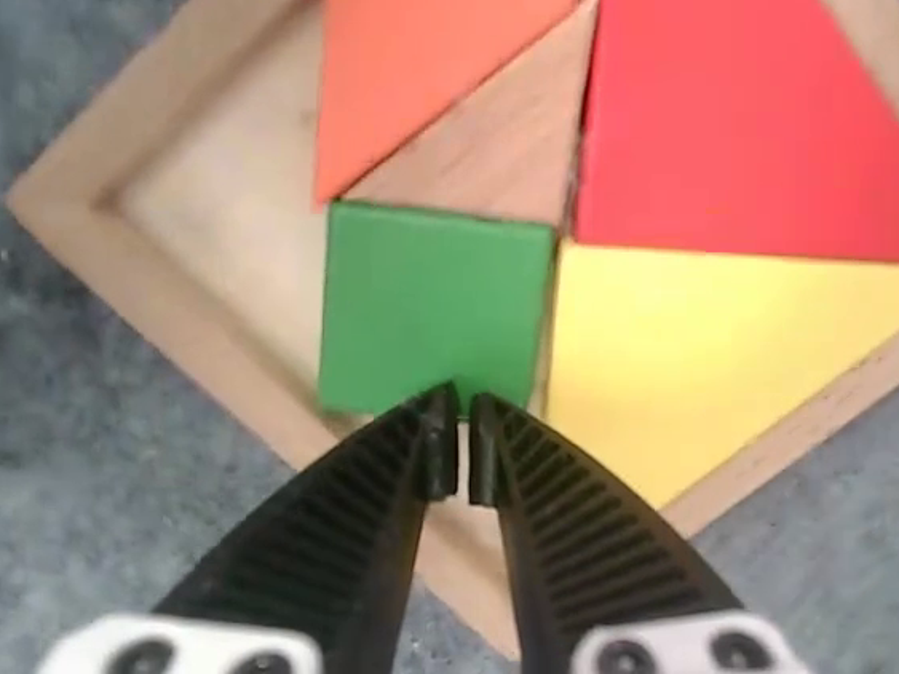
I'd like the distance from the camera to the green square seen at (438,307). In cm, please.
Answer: about 11.6 cm
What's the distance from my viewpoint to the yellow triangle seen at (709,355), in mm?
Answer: about 120 mm
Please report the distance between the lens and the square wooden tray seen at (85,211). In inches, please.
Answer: about 4.4 in
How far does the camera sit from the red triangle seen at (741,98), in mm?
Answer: about 109 mm
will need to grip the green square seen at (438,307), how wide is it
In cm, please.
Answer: about 3.7 cm
